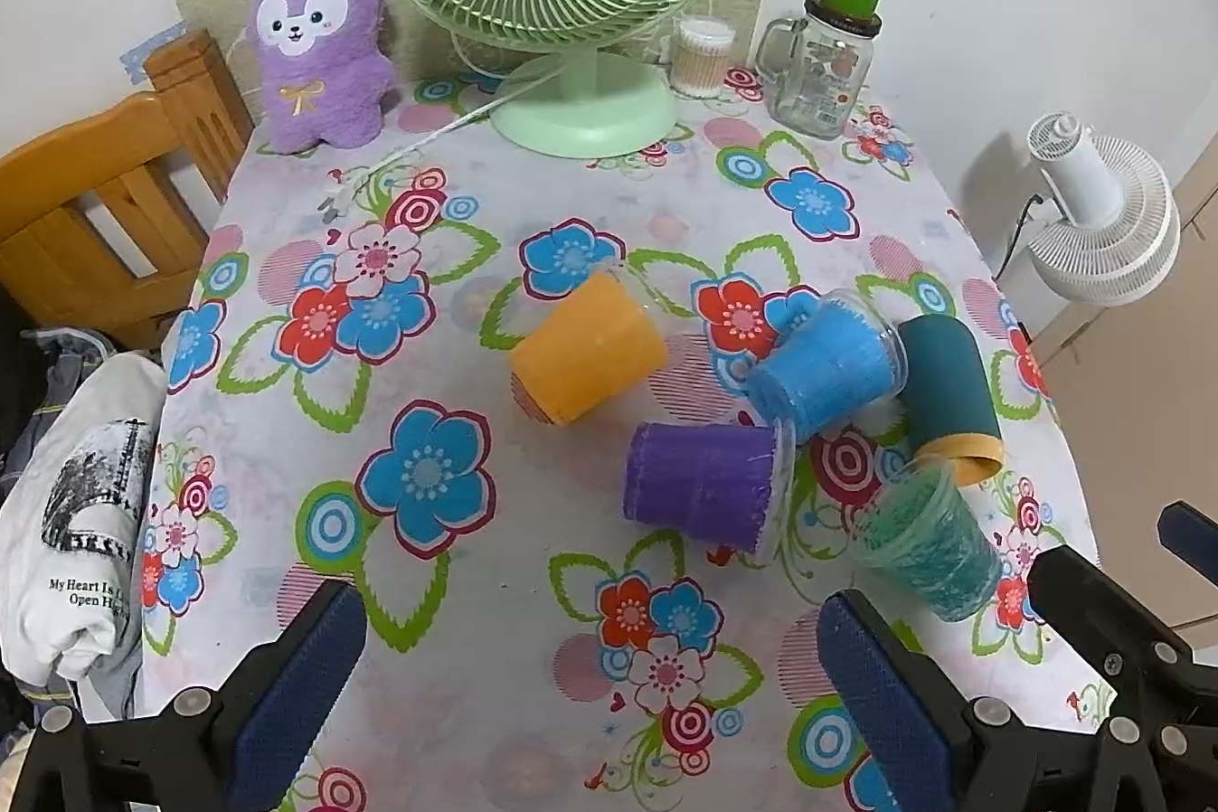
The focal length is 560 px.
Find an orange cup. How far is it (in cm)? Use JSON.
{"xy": [599, 341], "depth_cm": 29.3}
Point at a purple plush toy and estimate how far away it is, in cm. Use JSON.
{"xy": [328, 76], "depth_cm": 37.6}
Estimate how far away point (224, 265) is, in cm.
38.8
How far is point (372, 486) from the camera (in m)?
0.319
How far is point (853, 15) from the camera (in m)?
0.344
